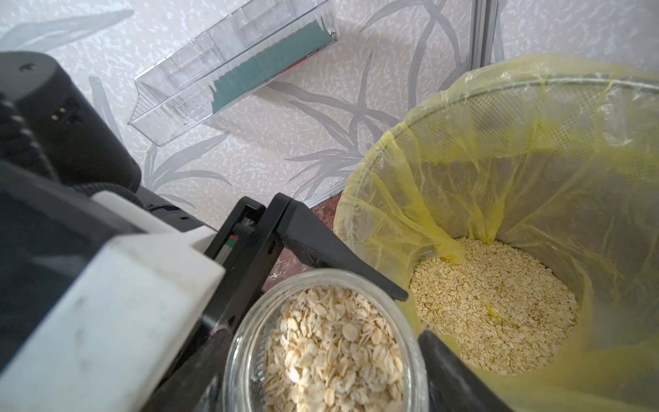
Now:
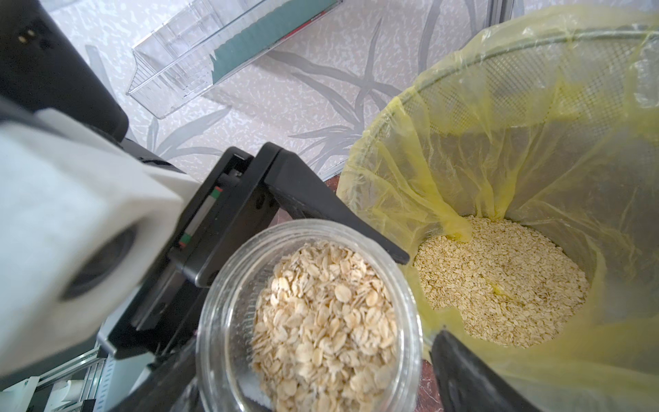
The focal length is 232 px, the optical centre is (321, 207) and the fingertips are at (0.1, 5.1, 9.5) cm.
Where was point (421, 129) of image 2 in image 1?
[412, 160]
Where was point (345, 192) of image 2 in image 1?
[342, 223]
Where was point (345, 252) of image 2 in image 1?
[349, 292]
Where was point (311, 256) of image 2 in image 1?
[317, 297]
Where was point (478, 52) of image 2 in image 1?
[462, 91]
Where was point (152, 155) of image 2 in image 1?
[160, 198]
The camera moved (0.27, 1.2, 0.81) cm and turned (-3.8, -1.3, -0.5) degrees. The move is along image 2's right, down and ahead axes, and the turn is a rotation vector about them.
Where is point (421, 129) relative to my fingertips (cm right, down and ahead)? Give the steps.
In image 1: (412, 160)
Lens distortion: small, but non-square pixels can throw off triangulation
Depth ~ 25.0 cm
Right of the camera ~ 10.8 cm
Down from the camera ~ -7.8 cm
Offset = (right, down, depth) - fingertips = (10.8, -7.8, 25.0) - (0.1, 5.1, 9.5) = (10.7, -12.9, 15.5) cm
Would closing now pinch that exact spot? no
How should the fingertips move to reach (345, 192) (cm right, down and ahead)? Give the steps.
In image 1: (342, 223)
Lens distortion: small, but non-square pixels can throw off triangulation
Depth ~ 20.6 cm
Right of the camera = (x - centre x) * depth / focal length = (345 - 321) * 20.6 / 232 = 2.1 cm
Down from the camera = (y - centre y) * depth / focal length = (192 - 207) * 20.6 / 232 = -1.3 cm
Offset = (right, down, depth) - fingertips = (2.1, -1.3, 20.6) - (0.1, 5.1, 9.5) = (2.0, -6.4, 11.1) cm
Would closing now pinch that exact spot? no
